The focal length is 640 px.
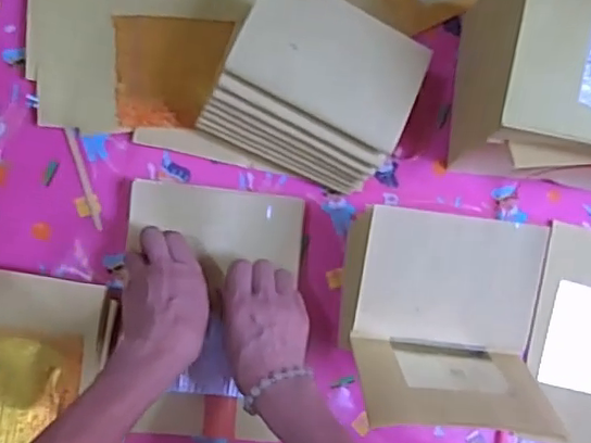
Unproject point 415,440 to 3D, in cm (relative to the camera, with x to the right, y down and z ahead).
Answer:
(12.1, 22.0, 61.9)

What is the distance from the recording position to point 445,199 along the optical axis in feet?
2.19

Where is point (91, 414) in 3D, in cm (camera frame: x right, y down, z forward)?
(-13.9, 13.2, 42.5)

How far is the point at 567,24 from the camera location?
51.3 centimetres

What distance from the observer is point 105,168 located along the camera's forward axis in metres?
0.62

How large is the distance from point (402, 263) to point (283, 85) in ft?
0.60

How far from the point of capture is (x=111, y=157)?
619mm

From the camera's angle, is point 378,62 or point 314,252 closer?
point 378,62

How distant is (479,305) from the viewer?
56.3 cm

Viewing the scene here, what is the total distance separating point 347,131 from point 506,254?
177 millimetres

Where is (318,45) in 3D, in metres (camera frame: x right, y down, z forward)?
(0.020, -0.149, 0.561)

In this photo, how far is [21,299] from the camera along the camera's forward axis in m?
0.55

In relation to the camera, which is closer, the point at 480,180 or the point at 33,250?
the point at 33,250

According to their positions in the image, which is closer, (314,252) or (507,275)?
(507,275)

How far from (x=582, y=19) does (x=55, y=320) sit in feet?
1.64

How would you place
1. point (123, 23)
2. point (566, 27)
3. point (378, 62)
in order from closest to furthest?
point (566, 27) → point (378, 62) → point (123, 23)

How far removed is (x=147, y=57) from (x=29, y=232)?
7.89 inches

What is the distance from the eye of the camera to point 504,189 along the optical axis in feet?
2.18

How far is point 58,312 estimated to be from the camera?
549 mm

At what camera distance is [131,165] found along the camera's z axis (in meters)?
0.62

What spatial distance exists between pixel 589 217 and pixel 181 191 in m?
0.43

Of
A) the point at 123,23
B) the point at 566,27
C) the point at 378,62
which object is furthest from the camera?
the point at 123,23

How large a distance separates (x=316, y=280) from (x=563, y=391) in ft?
0.93
